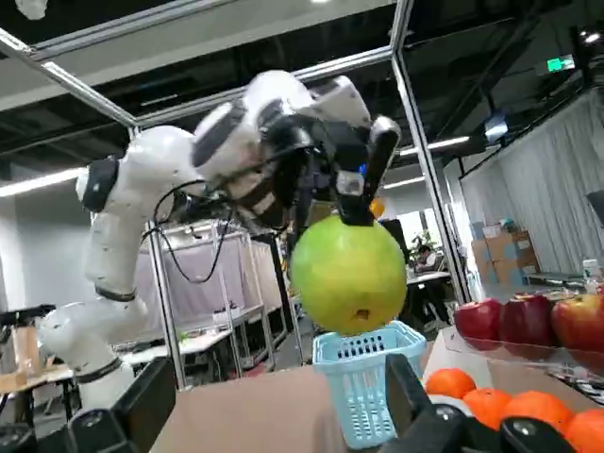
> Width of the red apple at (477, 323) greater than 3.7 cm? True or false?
True
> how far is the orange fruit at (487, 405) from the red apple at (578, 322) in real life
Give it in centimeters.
Around 14.5 cm.
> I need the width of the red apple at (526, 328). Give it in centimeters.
roughly 6.5 cm
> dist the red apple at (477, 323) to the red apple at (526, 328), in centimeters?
I'd say 7.9 cm.
